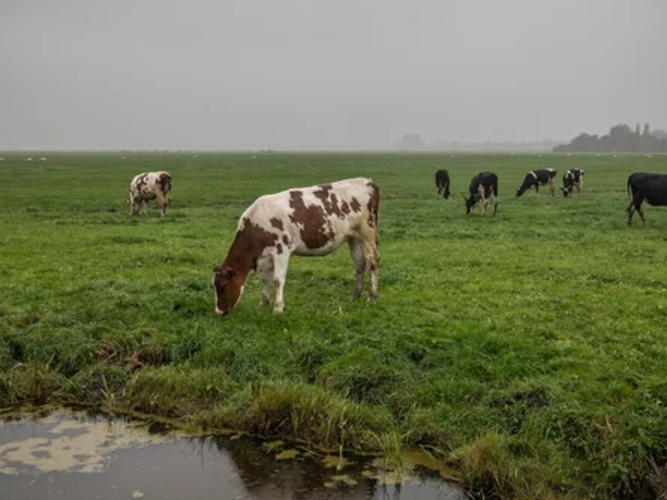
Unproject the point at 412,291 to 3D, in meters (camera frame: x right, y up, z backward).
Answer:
(1.75, -0.91, -15.40)

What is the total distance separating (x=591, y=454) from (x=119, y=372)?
7.18 metres

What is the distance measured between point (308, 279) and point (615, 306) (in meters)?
7.01

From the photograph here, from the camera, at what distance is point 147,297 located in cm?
1470

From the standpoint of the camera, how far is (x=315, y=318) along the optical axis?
43.4 feet

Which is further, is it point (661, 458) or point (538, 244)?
point (538, 244)

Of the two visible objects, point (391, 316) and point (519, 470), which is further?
point (391, 316)

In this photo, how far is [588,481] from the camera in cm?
811

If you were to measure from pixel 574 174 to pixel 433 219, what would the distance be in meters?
20.4

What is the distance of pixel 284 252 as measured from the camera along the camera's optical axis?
45.9 ft

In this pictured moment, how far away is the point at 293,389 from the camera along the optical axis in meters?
9.85

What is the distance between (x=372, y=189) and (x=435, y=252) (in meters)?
6.16

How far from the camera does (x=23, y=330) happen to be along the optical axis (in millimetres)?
12805

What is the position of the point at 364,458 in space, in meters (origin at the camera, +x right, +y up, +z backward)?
(0.40, -2.64, -8.82)

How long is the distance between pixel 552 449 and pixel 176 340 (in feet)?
21.6

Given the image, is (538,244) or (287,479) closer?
(287,479)

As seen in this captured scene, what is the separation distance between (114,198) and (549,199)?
85.1ft

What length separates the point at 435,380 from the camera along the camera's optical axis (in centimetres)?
1043

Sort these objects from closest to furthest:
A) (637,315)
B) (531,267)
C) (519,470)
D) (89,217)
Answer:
(519,470), (637,315), (531,267), (89,217)

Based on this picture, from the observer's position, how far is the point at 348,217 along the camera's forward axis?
48.4ft

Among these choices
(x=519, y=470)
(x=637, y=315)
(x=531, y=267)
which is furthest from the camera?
(x=531, y=267)

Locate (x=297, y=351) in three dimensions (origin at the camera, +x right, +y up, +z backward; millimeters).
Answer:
(-591, -1671, -11587)

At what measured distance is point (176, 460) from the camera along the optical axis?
28.7 ft
